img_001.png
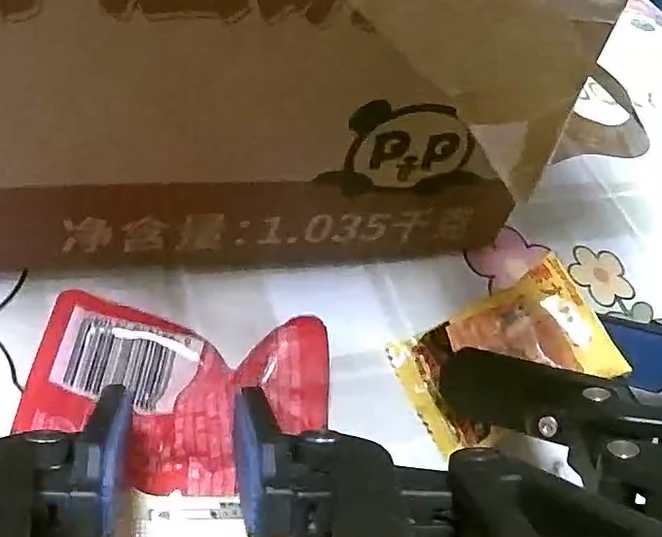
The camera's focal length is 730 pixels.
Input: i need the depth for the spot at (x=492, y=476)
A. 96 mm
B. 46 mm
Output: A.
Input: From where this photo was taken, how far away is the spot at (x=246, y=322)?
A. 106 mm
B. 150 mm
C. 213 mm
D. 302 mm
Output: C.
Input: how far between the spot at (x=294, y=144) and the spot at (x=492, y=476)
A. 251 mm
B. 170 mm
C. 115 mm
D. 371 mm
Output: C.
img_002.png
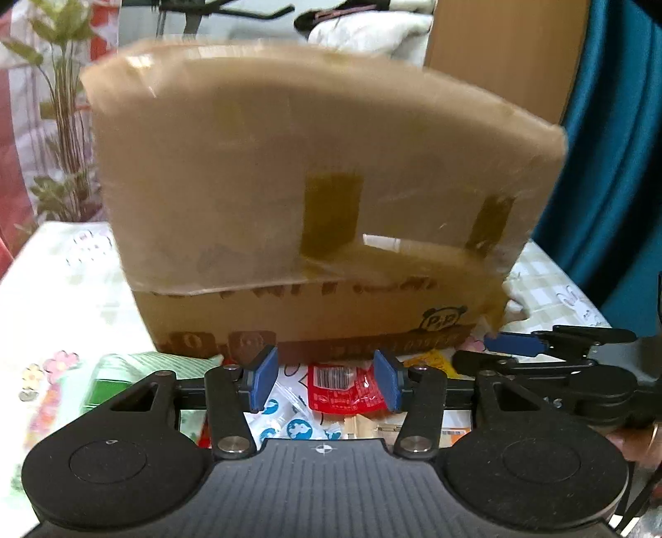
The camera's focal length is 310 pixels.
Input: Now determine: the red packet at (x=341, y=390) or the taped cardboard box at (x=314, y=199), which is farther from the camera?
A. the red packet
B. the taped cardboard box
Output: A.
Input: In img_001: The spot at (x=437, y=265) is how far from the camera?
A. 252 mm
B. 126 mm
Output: A.
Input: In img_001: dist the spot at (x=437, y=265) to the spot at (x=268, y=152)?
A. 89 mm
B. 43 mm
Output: A.
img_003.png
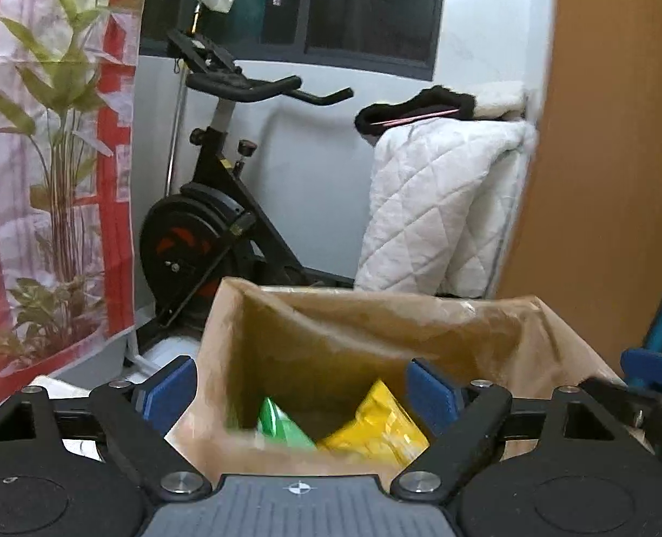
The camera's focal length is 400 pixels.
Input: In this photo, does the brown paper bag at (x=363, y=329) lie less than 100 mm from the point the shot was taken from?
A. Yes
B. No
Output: B.
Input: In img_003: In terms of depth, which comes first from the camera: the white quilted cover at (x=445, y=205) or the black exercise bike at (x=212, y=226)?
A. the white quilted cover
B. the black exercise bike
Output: A.
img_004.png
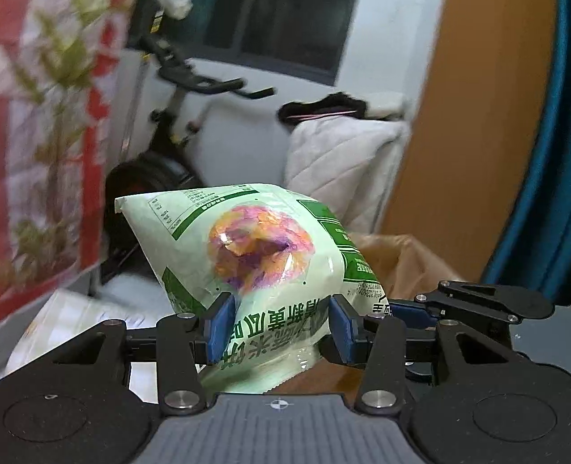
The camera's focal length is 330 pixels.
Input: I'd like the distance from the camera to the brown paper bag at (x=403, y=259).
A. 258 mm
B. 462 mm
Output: B.
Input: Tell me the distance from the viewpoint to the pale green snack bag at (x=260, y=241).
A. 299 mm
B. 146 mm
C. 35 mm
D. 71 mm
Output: B.
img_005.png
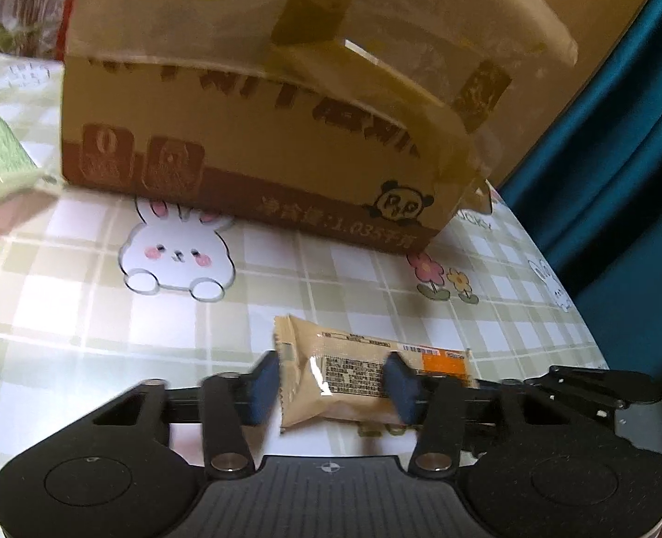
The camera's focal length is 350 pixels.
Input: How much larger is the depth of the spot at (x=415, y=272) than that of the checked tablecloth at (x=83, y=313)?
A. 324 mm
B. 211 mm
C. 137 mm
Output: C.
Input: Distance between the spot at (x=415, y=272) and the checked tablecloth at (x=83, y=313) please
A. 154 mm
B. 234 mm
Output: B.
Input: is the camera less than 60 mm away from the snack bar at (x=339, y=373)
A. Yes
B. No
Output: B.
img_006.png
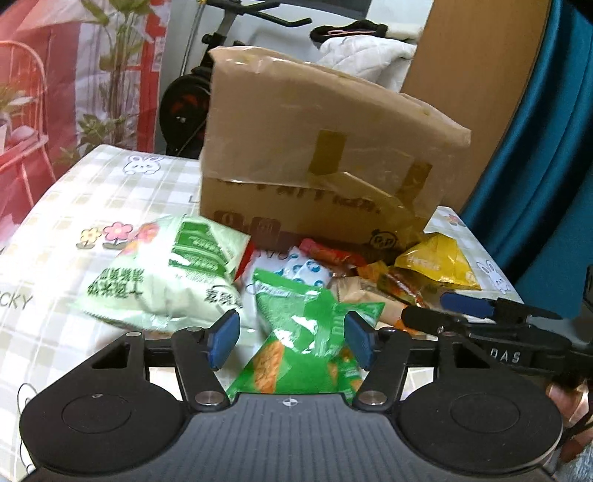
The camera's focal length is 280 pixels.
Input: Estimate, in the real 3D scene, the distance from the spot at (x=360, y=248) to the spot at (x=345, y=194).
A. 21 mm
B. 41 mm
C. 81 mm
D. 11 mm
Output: C.
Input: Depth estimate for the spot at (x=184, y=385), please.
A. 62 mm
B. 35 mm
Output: A.
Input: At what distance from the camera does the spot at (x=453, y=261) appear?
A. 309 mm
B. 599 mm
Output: A.
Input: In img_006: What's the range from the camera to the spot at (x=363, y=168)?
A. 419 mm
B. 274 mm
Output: B.
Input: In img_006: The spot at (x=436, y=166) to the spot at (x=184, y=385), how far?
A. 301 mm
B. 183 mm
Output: A.
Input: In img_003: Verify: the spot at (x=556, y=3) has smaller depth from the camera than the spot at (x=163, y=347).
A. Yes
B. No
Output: A.
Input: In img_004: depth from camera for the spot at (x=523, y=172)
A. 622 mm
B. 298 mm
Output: A.
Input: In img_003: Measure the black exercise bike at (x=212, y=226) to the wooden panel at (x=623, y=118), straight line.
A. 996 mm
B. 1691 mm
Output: A.
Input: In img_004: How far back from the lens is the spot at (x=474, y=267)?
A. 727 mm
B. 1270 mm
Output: A.
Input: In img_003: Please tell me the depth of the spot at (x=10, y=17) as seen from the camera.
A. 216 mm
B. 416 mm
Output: B.
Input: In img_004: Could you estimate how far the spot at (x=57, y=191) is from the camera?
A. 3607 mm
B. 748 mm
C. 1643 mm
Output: B.
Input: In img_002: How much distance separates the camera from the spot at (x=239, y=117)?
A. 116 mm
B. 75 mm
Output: A.
